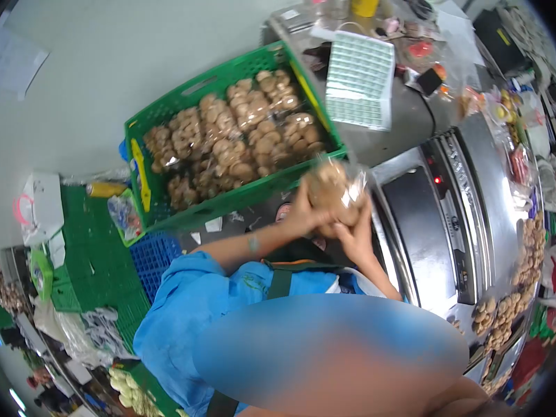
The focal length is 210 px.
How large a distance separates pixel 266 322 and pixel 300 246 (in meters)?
0.409

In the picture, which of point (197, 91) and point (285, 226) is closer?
point (285, 226)

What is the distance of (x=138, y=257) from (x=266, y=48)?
1.700 m

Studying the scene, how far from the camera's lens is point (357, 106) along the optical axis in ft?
1.774

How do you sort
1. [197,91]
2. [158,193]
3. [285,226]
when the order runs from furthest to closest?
1. [158,193]
2. [197,91]
3. [285,226]

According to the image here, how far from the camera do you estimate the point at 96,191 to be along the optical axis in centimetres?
107.2

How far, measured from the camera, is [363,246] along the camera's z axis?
0.360 meters

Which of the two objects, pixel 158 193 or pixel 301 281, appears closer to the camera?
pixel 301 281

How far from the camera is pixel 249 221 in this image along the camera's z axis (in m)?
1.467

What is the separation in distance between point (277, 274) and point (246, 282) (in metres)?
0.057

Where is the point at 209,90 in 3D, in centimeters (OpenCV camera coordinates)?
(-23.4, -40.9, 63.1)

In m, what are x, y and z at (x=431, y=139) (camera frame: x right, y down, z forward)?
(0.370, -0.161, 0.394)

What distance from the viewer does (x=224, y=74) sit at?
575 mm

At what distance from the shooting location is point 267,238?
1.250 feet

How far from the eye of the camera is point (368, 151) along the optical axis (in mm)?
563

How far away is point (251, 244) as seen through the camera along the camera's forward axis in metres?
0.382

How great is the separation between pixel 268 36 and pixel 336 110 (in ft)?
1.531

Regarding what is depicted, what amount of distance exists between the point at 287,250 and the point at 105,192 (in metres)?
1.398

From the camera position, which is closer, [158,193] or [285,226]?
[285,226]

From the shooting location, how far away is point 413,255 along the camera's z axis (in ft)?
1.495

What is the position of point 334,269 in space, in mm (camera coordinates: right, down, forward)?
(87, 94, 311)

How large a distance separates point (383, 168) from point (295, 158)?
24.0 cm

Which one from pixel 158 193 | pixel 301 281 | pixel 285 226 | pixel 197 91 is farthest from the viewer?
pixel 158 193
